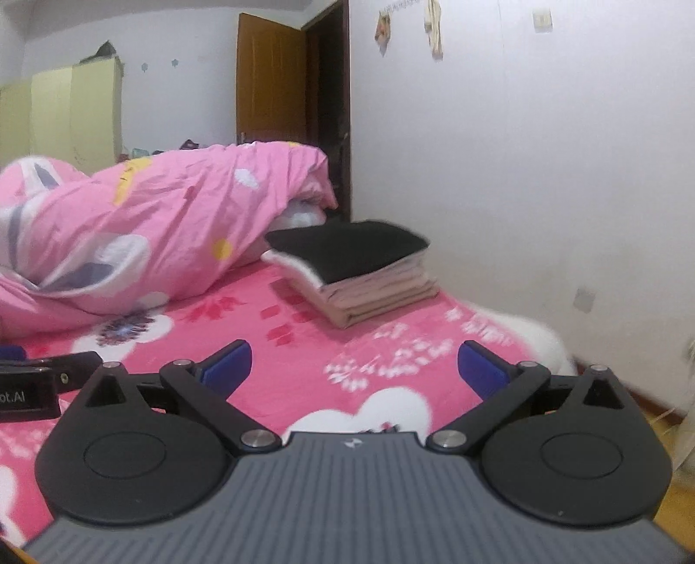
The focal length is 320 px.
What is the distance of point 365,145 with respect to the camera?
211.5 cm

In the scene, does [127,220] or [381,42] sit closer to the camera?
[127,220]

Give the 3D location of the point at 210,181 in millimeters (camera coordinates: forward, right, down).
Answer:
(775, -372, -228)

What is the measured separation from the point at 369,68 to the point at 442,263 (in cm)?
135.1

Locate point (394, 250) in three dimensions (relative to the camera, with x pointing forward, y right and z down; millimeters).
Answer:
(588, 77, -33)

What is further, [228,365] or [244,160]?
[244,160]

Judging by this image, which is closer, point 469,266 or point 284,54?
point 469,266

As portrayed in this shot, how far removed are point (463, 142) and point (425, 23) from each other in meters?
0.708

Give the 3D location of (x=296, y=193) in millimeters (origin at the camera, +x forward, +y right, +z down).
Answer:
(964, -169, -227)

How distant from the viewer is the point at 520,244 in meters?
1.262

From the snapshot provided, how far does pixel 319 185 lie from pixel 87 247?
75.2 centimetres

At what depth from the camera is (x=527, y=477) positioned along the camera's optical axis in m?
0.042

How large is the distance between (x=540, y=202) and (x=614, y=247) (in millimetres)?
363

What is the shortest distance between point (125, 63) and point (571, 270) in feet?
10.999

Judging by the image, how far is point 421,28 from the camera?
4.488 ft

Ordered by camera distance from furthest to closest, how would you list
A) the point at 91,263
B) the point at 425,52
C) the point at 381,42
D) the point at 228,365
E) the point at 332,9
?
1. the point at 332,9
2. the point at 381,42
3. the point at 425,52
4. the point at 91,263
5. the point at 228,365

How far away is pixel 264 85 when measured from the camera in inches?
91.40

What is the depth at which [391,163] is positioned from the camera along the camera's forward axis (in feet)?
6.296

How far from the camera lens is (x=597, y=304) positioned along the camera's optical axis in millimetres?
983

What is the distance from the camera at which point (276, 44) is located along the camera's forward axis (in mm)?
2255

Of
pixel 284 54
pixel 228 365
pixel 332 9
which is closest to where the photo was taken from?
pixel 228 365

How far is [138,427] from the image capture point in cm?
5.2

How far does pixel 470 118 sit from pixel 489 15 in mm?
530
